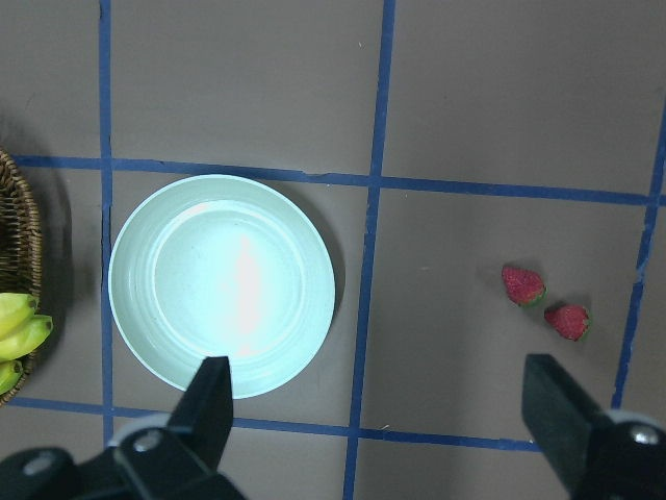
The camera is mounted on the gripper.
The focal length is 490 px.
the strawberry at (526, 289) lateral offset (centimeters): 13.6 right
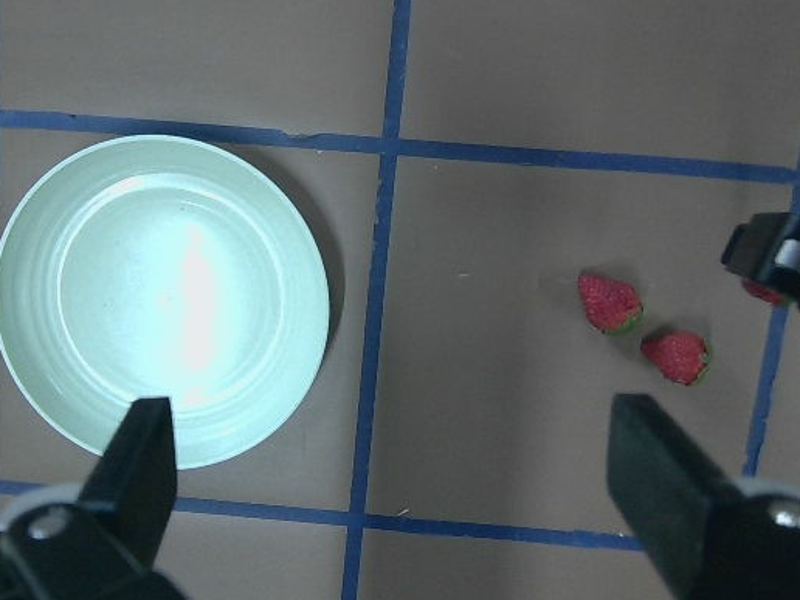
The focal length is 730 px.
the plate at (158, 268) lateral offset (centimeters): 12.4 left
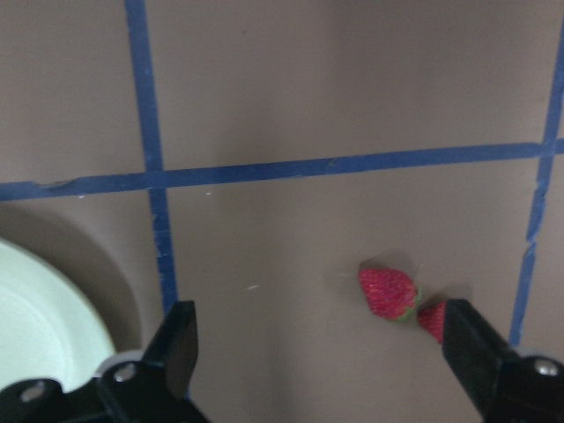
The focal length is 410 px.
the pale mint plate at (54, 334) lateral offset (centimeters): 14.8 left
